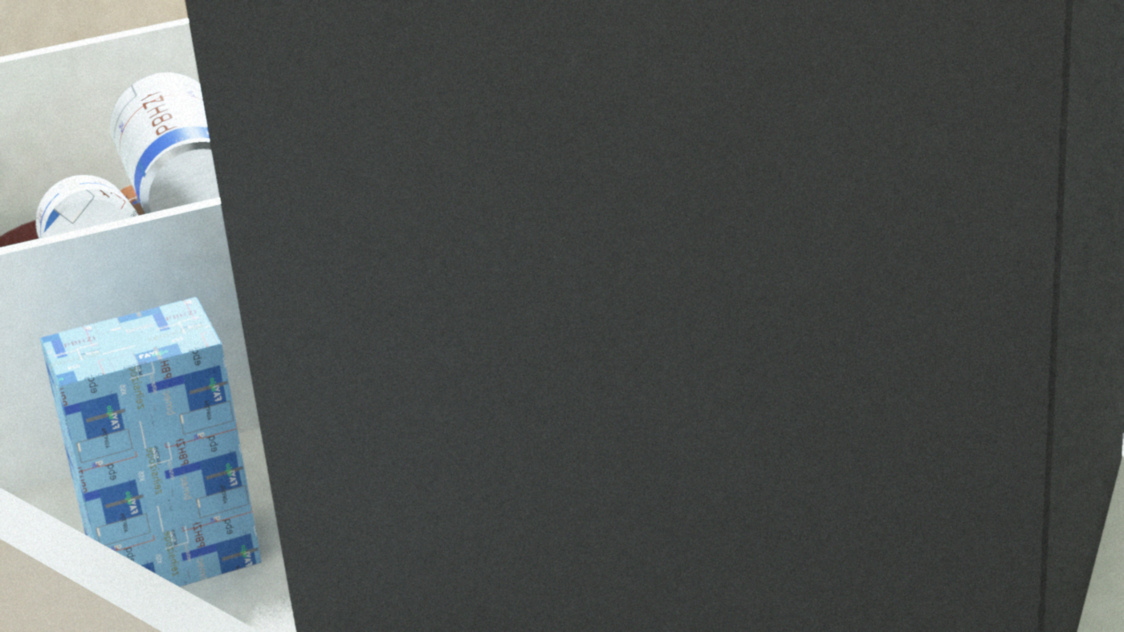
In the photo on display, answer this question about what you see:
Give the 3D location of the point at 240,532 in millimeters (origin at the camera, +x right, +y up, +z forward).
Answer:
(-193, -130, 1346)

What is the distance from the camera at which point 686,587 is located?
3.796 ft

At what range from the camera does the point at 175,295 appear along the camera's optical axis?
4.664ft

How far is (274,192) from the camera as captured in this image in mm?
1116

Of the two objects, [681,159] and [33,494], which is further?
[33,494]

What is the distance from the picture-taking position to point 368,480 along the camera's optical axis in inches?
47.07

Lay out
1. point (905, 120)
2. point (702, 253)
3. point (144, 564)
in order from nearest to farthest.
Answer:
point (905, 120) < point (702, 253) < point (144, 564)

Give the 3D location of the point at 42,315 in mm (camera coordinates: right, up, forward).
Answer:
(-324, 0, 1396)

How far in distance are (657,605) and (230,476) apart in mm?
295

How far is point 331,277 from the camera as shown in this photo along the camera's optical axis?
113.2cm

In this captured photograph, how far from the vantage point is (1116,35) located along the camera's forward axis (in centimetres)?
108.7

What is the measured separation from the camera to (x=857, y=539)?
1.102 meters

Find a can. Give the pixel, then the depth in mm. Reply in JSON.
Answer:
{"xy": [164, 142], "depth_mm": 1466}

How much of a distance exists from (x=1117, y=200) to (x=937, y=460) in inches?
8.26

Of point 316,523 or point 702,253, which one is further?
point 316,523

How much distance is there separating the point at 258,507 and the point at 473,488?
28.2 cm

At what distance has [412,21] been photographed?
1.036 metres

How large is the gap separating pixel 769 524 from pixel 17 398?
1.777 ft
